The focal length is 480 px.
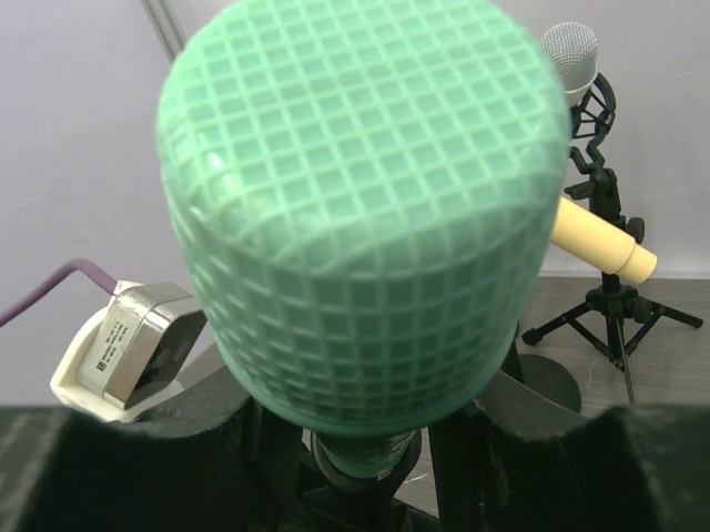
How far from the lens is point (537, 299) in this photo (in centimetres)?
56.6

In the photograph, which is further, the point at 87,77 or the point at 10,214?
the point at 87,77

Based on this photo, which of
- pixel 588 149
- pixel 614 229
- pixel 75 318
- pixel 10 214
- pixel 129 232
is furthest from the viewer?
pixel 129 232

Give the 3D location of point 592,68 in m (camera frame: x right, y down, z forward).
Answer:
(0.172, -0.143, 0.338)

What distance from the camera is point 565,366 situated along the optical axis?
0.464 meters

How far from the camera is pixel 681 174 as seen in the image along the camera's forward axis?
50.0 cm

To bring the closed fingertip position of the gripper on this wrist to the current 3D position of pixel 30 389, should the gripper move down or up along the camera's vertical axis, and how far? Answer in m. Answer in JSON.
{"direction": "down", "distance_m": 0.141}

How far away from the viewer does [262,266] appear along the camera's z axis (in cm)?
5.2

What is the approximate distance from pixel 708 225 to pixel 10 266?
83.2cm

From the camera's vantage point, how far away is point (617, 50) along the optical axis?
47.4 cm

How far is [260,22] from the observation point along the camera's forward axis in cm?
6.5

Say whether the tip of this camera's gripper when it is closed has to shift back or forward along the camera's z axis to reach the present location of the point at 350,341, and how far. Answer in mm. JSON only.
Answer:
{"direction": "back", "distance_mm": 91}

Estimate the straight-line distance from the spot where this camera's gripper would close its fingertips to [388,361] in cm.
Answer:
8.9

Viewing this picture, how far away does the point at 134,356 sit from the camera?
176 millimetres

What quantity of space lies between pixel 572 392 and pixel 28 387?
25.85 inches

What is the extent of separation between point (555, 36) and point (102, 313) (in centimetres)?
34.0

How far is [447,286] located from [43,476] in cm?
4.0

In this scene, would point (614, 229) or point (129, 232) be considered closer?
point (614, 229)

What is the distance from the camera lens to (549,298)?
0.563 meters

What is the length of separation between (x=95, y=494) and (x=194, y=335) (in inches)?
7.10

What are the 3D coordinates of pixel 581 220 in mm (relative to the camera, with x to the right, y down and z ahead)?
(157, -32, 324)

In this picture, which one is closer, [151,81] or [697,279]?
[697,279]

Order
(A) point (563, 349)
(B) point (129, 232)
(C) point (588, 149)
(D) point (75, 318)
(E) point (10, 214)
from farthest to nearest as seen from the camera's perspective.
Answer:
(B) point (129, 232) > (D) point (75, 318) > (E) point (10, 214) > (A) point (563, 349) > (C) point (588, 149)

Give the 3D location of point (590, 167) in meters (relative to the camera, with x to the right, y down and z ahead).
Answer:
(0.182, -0.076, 0.362)

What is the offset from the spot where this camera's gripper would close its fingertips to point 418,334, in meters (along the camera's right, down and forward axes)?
(0.004, -0.012, -0.091)

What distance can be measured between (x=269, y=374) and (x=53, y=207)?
0.710 m

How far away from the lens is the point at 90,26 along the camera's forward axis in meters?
0.684
